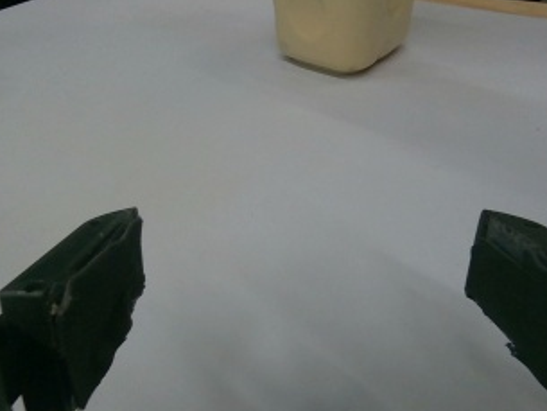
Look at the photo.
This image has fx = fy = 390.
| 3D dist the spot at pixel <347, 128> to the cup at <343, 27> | 7.0 cm. |
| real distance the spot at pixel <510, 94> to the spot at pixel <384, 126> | 8.6 cm. |
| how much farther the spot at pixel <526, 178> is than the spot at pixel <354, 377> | 6.0 cm. |
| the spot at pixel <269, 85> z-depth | 28.2 cm. |
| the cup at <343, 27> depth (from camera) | 25.1 cm. |
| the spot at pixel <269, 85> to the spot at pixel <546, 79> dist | 18.1 cm. |
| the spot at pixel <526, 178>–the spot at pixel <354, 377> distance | 13.3 cm. |
